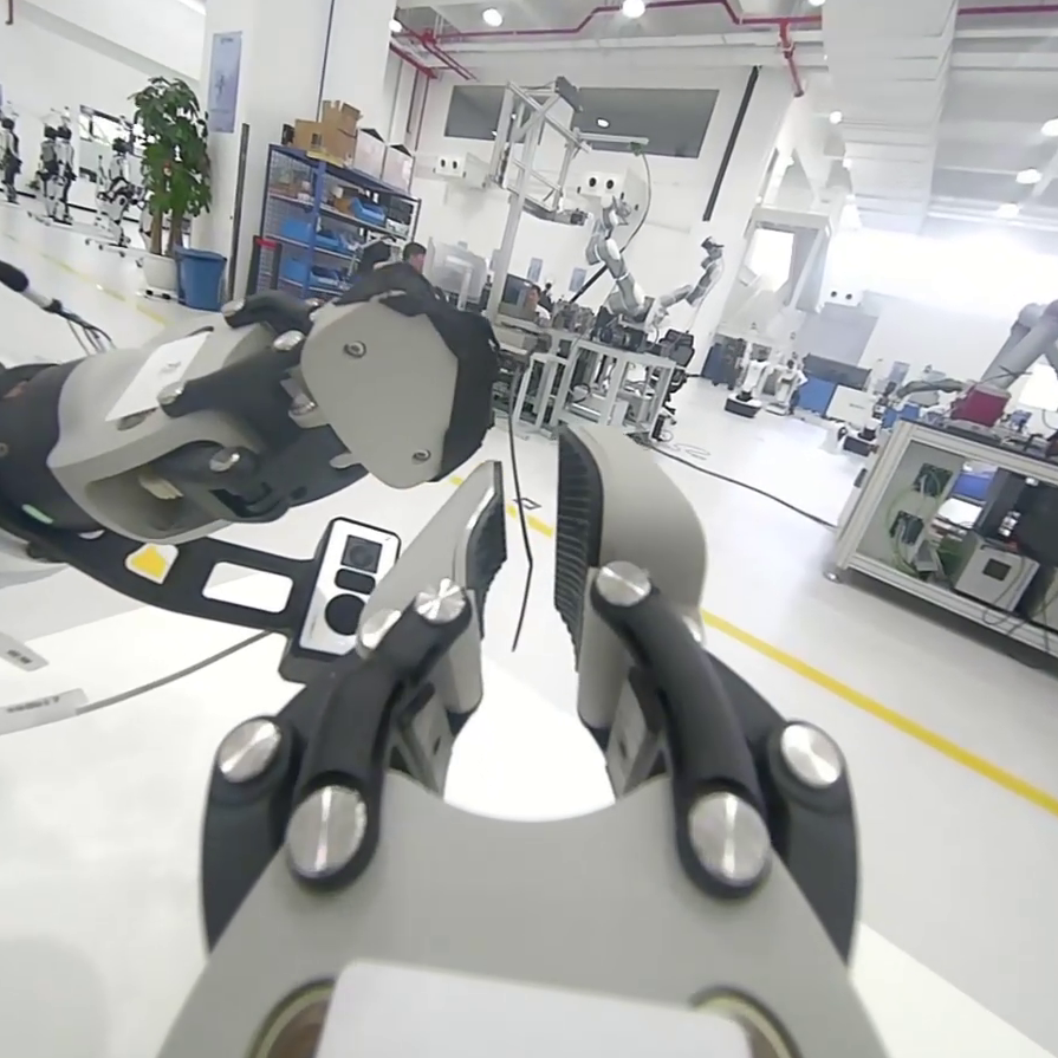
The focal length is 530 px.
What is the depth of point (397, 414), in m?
0.149
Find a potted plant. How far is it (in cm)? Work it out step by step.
Position in the image: (169, 117)
Edge pixels: (143, 184), (209, 179)
Apparent span = sqrt((209 - 143)^2 + (184 - 179)^2) = 66 px
Real span ≈ 48.4 cm
Distance = focal length * real span / apparent span = 530 * 48.4 / 66 = 388.7 cm
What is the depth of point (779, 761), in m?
0.065
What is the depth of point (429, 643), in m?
0.077
